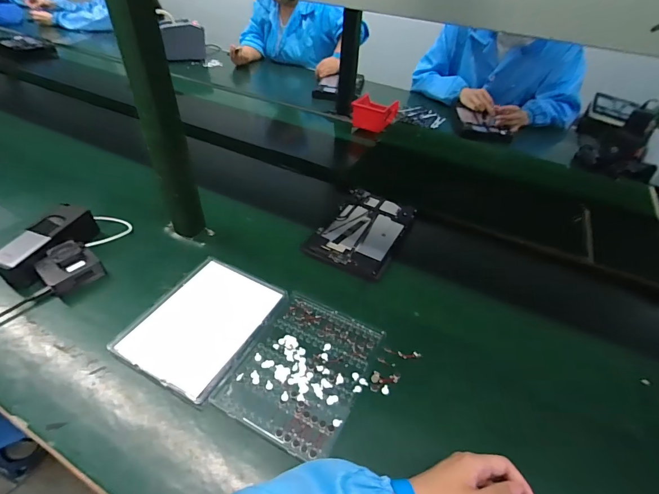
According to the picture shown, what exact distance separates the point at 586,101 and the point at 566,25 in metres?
1.60

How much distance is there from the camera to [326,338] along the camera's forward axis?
1.789 feet

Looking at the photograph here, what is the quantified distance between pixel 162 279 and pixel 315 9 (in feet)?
4.25

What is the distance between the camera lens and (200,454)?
43.4cm

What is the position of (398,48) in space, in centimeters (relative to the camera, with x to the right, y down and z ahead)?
(31.7, -91.4, 164.0)

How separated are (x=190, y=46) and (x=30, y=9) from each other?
113.6cm

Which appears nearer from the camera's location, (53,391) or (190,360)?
(53,391)

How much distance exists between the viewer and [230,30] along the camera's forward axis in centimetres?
162.9

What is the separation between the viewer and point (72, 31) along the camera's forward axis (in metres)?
1.85

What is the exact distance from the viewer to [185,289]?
2.486 ft

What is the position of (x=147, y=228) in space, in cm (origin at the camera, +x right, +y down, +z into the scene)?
(-35.6, -3.7, 69.8)

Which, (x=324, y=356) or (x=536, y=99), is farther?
(x=536, y=99)

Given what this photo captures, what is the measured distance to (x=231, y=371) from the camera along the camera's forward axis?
1.608ft

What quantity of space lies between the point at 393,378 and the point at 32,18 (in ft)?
8.44

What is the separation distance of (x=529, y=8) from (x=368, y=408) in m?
0.46

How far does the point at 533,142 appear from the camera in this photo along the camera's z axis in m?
1.25

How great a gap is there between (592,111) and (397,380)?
137.9 centimetres

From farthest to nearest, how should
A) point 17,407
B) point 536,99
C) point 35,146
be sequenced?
point 536,99
point 35,146
point 17,407

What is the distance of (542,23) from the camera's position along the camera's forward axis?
29.8 centimetres

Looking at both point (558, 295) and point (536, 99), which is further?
point (536, 99)

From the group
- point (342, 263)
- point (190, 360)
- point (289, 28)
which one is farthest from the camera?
point (289, 28)

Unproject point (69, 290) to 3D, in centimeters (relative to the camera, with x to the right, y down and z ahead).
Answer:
(-42.1, 7.1, 57.9)

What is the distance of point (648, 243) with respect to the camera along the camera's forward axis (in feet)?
2.50
